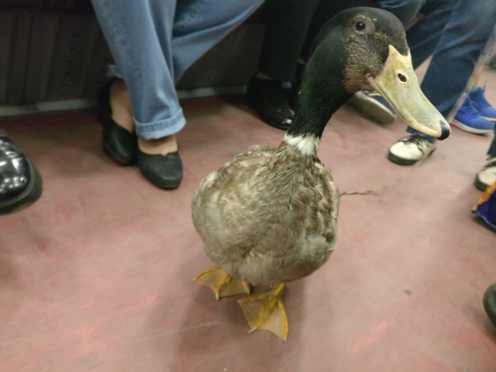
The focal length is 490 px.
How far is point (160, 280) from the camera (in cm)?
87.2
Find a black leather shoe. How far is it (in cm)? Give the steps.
Location: (115, 132)
Endpoints: (100, 89), (127, 164)
Size in pixels = sqrt((127 - 100)**2 + (164 - 89)**2) = 80 px
True size ~ 17.2 cm
Distance = focal length * true size / size in pixels = 490 * 17.2 / 80 = 105.3 cm
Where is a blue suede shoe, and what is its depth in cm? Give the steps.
Location: (472, 120)
Endpoints: (458, 110), (492, 131)
Size in pixels = sqrt((492 - 458)**2 + (131 - 110)**2) = 40 px
True size ~ 13.3 cm
Distance = focal length * true size / size in pixels = 490 * 13.3 / 40 = 162.9 cm
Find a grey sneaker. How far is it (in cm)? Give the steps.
Location: (373, 107)
Endpoints: (352, 96), (395, 118)
Size in pixels = sqrt((395 - 352)**2 + (118 - 96)**2) = 48 px
True size ~ 15.5 cm
Distance = focal length * true size / size in pixels = 490 * 15.5 / 48 = 158.2 cm
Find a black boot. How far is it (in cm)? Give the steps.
Location: (269, 102)
Endpoints: (251, 76), (288, 127)
Size in pixels = sqrt((288 - 251)**2 + (127 - 76)**2) = 63 px
True size ~ 17.8 cm
Distance = focal length * true size / size in pixels = 490 * 17.8 / 63 = 138.4 cm
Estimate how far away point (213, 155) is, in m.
1.186
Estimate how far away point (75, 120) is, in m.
1.173
